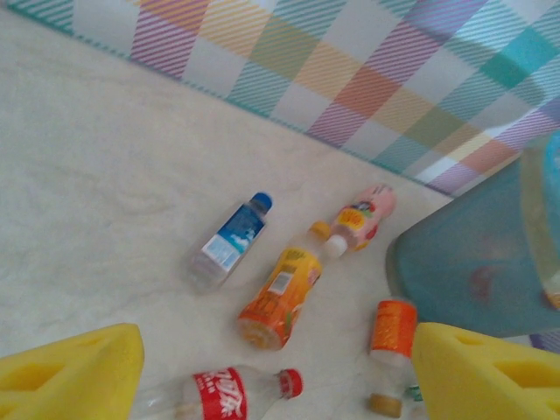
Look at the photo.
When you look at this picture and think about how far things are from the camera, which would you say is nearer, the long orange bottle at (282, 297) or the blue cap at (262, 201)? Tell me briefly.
Should be the long orange bottle.
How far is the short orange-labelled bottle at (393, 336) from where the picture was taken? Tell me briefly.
Looks like 47.7 cm.
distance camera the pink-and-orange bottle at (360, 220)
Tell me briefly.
53.8 cm, roughly.
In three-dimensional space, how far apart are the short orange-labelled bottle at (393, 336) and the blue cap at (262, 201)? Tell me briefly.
26.3 cm or so.
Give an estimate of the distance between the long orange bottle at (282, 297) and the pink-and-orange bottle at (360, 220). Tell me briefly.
roughly 20.0 cm
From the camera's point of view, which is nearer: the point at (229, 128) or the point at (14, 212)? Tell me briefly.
It's the point at (14, 212).
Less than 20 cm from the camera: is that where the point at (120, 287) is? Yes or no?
no
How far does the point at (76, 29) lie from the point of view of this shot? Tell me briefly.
Roughly 53.3 cm.
